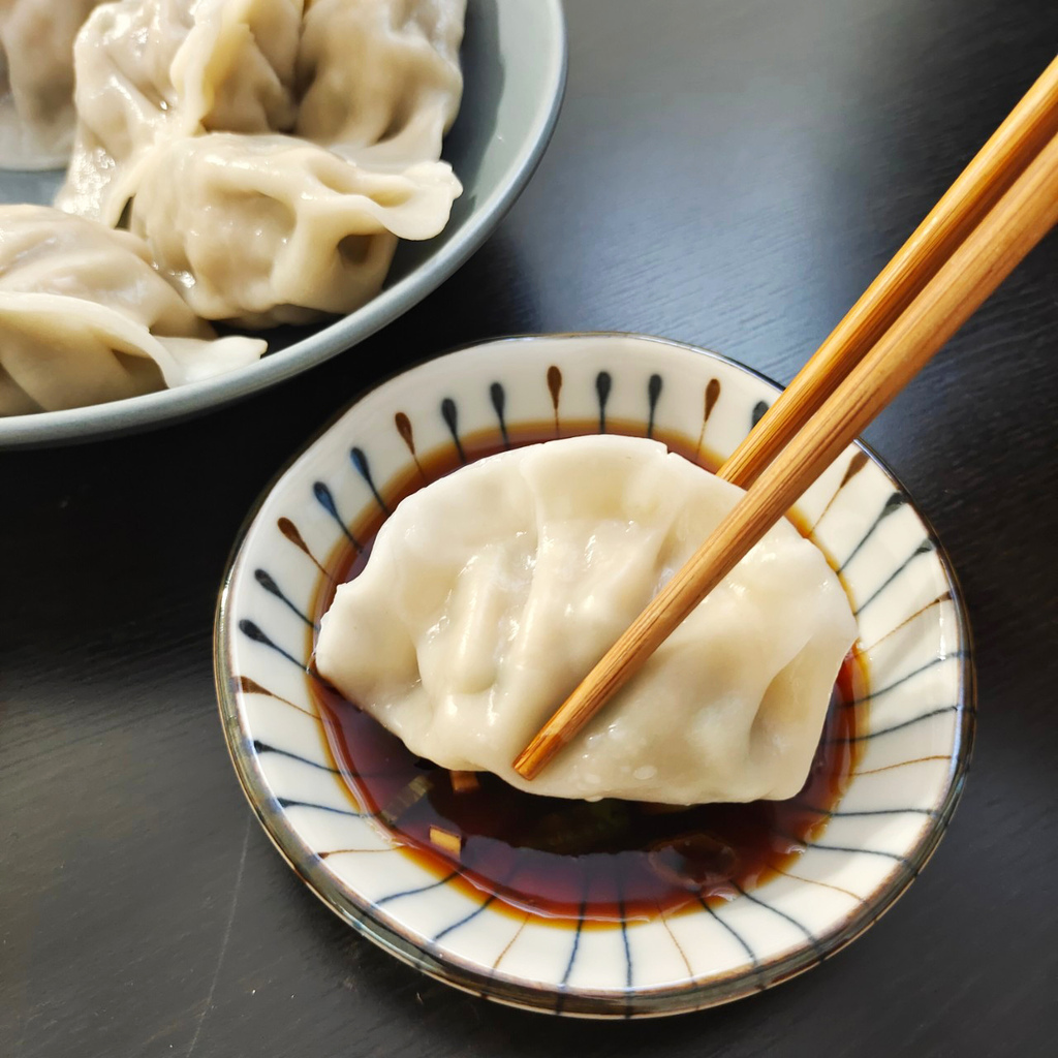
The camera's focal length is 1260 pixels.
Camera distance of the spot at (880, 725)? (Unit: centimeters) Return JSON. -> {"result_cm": 17.3}
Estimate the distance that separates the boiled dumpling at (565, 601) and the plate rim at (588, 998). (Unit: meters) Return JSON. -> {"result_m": 0.051}
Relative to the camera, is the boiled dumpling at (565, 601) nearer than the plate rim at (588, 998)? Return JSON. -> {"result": false}
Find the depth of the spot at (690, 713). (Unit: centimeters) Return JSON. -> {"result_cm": 16.8}
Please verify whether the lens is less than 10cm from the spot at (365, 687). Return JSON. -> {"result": false}
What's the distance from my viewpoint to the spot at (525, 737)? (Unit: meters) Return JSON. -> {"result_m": 0.169}
